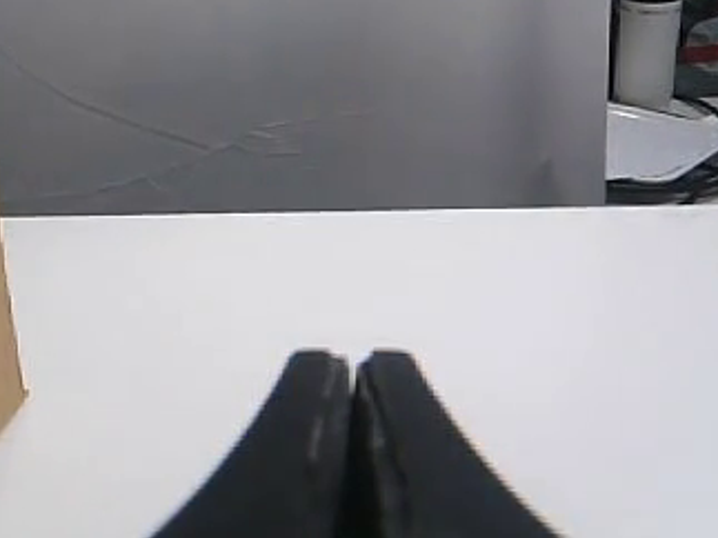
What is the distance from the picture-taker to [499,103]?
2.924 feet

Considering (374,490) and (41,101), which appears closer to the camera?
(374,490)

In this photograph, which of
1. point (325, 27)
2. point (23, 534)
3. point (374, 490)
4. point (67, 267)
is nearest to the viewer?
point (374, 490)

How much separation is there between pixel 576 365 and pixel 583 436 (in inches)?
2.27

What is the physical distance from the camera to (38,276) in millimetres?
622

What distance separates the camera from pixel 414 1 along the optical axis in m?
0.86

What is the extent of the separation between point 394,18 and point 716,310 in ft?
1.30

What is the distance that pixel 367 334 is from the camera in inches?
22.24

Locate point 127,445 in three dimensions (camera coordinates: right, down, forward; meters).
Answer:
(-0.100, 0.076, 0.481)

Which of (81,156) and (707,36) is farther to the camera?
(707,36)

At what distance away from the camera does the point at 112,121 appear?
925 mm

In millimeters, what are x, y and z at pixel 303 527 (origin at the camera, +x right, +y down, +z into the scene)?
(-4, 18, 81)

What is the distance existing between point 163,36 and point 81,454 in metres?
0.50

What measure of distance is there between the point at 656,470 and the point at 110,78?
0.60 m

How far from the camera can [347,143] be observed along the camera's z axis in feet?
3.06

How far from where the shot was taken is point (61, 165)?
3.087 ft

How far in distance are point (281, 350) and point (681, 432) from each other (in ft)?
0.63

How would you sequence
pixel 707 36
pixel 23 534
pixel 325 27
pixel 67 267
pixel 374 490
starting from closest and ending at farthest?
1. pixel 374 490
2. pixel 23 534
3. pixel 67 267
4. pixel 325 27
5. pixel 707 36

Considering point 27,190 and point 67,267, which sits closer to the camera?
point 67,267

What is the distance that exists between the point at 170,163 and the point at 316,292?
1.247 feet

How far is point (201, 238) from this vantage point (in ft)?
2.18

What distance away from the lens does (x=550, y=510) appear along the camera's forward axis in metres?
0.45

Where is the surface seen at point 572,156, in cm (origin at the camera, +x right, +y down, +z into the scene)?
(17.3, -9.1, 88.7)
